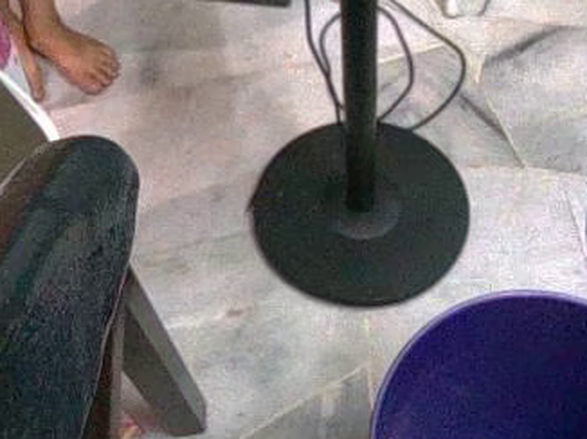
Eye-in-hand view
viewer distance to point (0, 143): 36.1 centimeters
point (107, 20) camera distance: 123.4 centimeters
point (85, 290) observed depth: 8.3 centimeters
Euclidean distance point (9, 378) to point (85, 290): 1.8 centimeters
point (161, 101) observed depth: 113.5 centimeters
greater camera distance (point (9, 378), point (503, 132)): Point (503, 132)
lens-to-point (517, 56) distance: 114.5 centimeters
